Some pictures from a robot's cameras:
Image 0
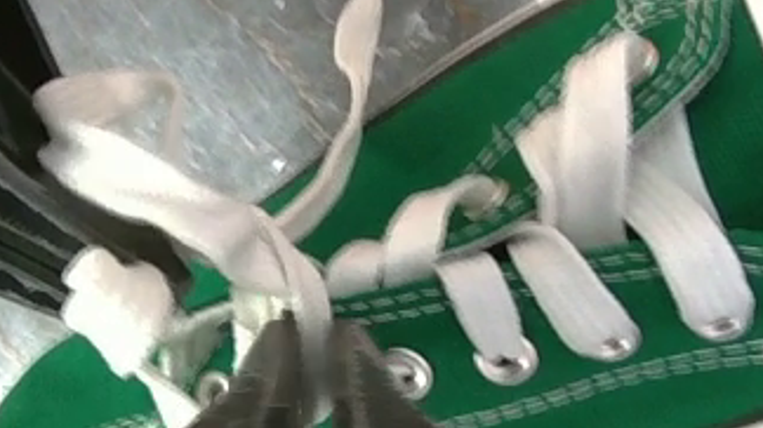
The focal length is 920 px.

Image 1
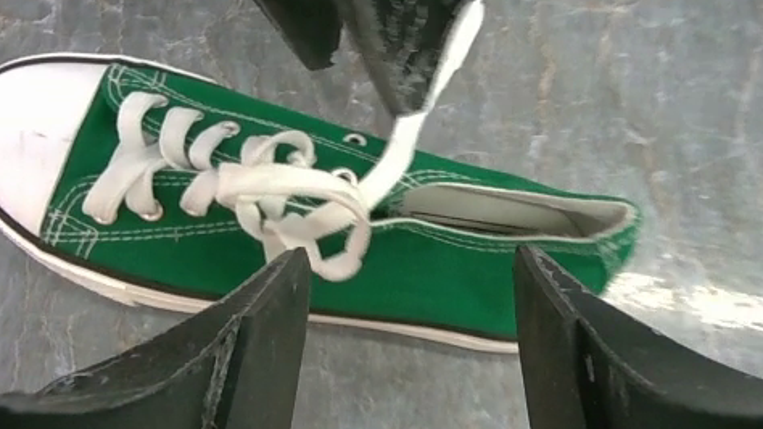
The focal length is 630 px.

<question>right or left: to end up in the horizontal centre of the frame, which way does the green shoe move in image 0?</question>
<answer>left</answer>
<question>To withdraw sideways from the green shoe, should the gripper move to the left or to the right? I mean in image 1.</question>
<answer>right</answer>
